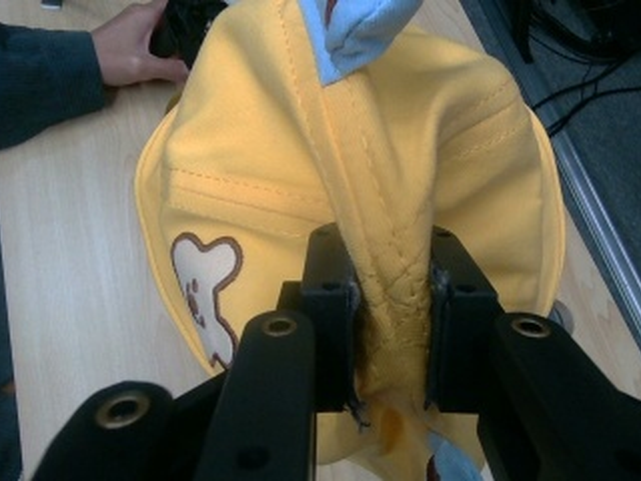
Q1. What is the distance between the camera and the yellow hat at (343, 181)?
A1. The depth is 85mm.

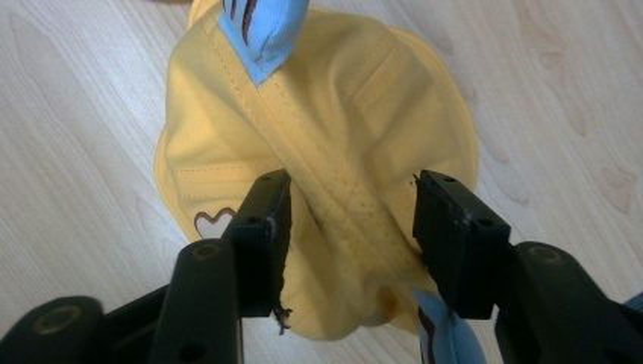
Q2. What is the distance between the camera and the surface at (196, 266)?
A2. The depth is 64mm.

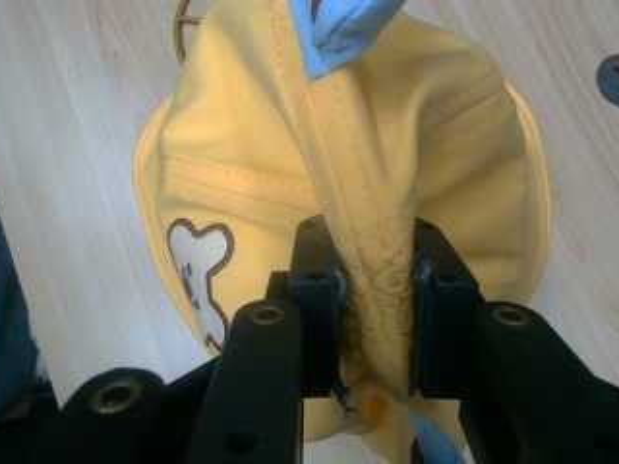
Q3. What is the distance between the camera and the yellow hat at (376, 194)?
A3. The depth is 85mm.

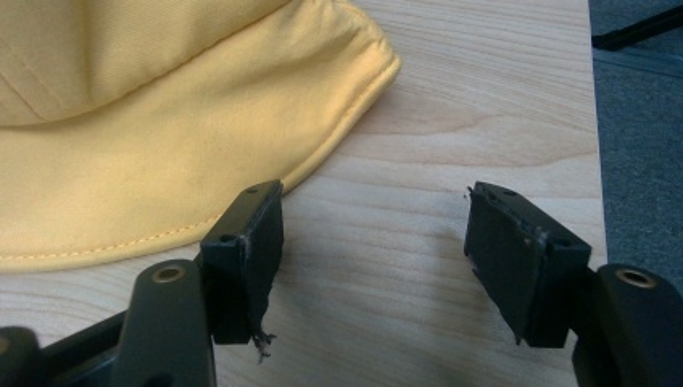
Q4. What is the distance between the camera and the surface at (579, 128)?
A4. The depth is 132mm.

